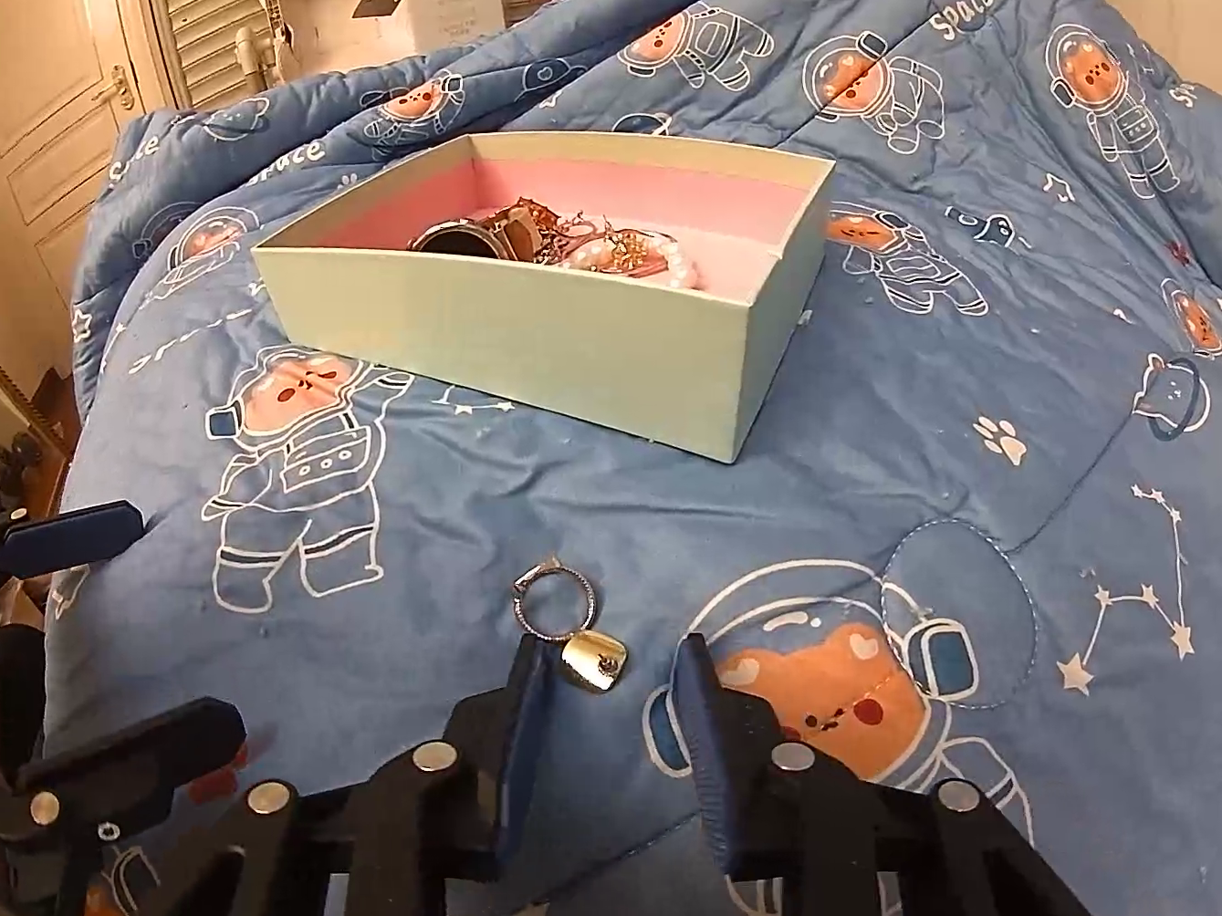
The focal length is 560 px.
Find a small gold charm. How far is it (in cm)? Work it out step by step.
Position in the image: (592, 659)
Endpoints: (564, 645), (620, 673)
Span in pixels = √((620 − 564)² + (673 − 645)²) = 63 px
Physical span ≈ 1.4 cm
Distance = focal length × physical span ÷ span in pixels = 560 × 1.4 ÷ 63 = 12.4 cm
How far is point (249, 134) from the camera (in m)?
0.30
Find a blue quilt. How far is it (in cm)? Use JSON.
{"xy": [1018, 536], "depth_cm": 13.4}
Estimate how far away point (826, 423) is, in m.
0.16
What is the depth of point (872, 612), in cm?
12.5
